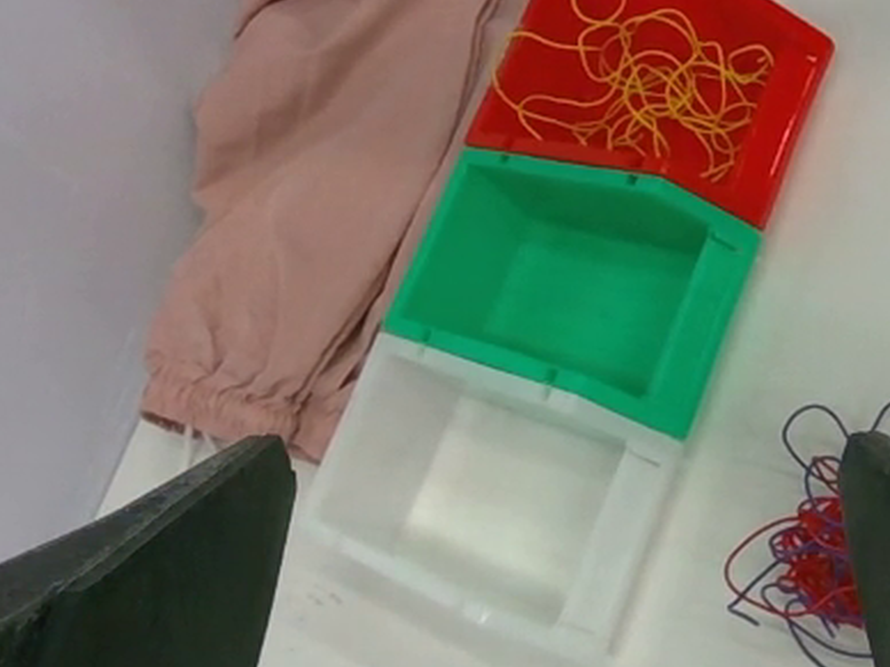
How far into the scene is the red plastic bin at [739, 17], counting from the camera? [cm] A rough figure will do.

I'd estimate 55 cm.

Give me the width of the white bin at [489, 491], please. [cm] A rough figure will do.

12 cm wide.

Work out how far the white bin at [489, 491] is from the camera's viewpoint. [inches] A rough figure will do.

The depth is 23 in.

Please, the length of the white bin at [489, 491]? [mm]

184 mm, roughly.

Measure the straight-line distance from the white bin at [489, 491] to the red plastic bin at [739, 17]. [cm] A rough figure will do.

31 cm or so.

